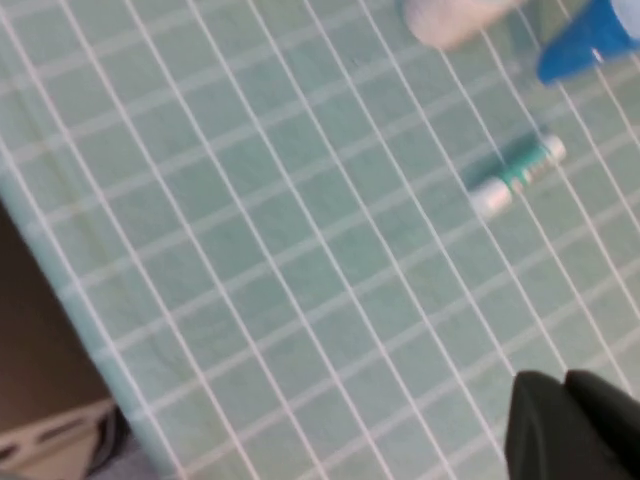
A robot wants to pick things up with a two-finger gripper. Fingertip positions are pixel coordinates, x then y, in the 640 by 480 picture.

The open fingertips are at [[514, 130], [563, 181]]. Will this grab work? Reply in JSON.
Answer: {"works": true}

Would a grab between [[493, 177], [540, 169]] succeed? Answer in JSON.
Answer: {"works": false, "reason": "too_narrow"}

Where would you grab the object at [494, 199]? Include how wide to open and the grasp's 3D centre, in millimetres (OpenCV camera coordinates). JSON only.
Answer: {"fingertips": [[500, 153], [534, 193]], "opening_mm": 41, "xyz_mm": [162, -59, 480]}

